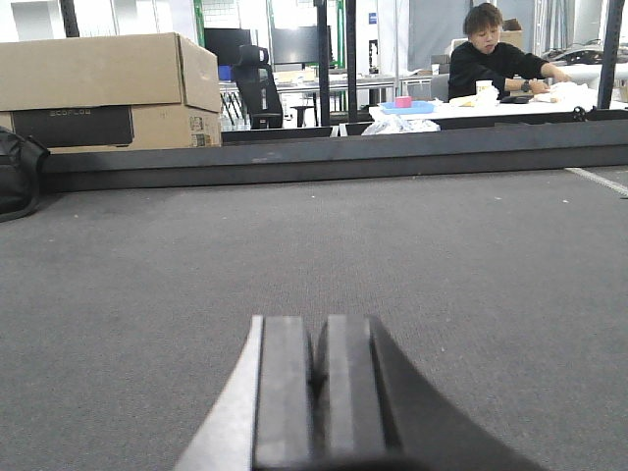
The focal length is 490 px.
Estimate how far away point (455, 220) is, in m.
0.67
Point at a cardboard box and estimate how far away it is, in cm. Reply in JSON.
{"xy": [135, 90], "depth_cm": 93.2}
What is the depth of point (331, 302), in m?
0.47
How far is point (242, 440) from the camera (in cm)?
7.7
